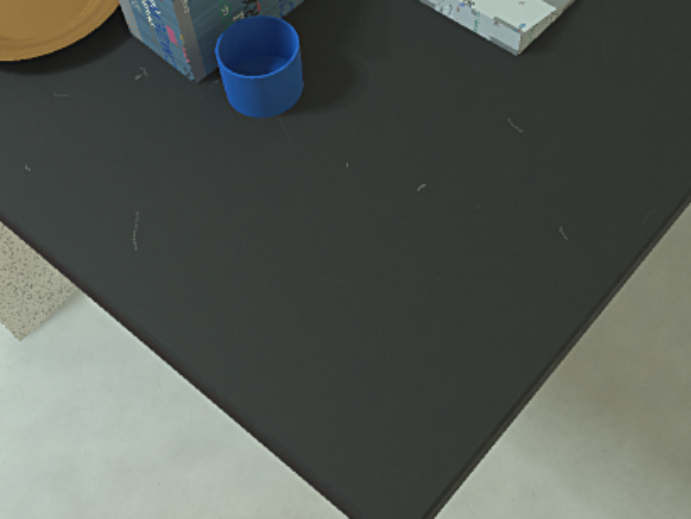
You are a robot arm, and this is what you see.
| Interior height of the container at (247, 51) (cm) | 3.0 cm |
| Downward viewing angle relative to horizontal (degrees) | 59° |
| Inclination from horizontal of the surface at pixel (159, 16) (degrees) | 90° |
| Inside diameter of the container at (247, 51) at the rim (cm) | 4.6 cm |
